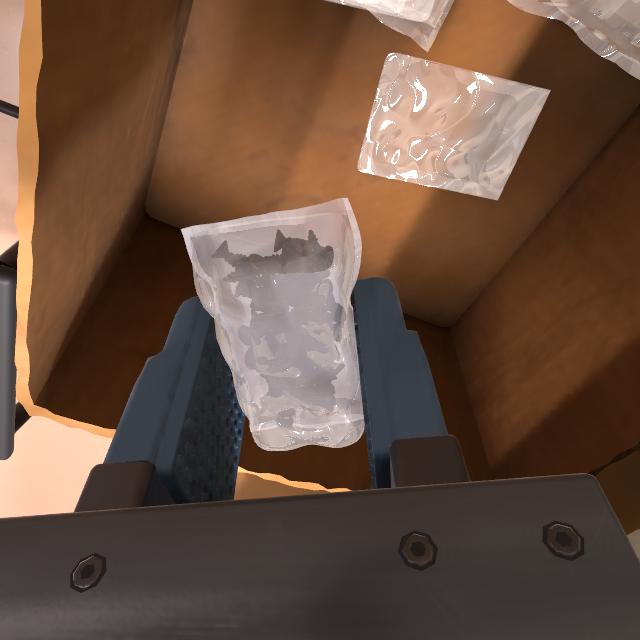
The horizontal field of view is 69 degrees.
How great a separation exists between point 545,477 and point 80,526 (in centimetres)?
6.6

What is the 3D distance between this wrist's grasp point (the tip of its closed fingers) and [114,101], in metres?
0.103

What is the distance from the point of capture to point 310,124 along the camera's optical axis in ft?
0.784

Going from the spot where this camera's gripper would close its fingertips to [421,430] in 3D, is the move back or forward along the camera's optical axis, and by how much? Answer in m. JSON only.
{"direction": "back", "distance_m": 0.052}

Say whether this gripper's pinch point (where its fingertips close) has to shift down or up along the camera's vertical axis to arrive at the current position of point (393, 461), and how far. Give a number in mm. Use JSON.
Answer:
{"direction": "down", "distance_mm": 17}

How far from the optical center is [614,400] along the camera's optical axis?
0.206 metres

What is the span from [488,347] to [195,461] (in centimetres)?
23.6

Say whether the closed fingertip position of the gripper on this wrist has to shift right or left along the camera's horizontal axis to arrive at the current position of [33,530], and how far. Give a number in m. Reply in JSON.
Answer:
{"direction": "left", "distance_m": 0.034}

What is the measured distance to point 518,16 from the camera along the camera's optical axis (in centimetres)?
21.0

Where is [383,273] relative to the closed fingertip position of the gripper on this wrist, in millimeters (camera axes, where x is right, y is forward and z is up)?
(48, 167, 36)

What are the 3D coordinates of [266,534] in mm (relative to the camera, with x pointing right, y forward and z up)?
(-7, 62, -29)

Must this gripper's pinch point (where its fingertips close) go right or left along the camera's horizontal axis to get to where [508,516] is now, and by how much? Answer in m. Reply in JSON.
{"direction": "right", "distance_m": 0.031}

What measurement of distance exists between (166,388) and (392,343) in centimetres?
4.8

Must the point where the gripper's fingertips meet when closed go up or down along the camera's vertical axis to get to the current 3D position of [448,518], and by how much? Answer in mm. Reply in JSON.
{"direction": "down", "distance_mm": 20}

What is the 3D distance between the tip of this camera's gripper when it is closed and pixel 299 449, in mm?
105

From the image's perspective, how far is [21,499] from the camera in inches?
57.18

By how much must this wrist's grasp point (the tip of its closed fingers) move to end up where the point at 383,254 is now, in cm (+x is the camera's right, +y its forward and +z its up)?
(4.7, 15.8, 4.7)

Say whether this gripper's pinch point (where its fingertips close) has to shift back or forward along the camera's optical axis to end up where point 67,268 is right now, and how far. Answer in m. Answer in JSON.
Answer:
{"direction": "forward", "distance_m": 0.036}

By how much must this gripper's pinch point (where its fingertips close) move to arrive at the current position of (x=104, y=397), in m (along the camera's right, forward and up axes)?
(-0.083, 0.061, -0.027)

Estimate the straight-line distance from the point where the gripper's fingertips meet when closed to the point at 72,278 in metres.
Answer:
0.102
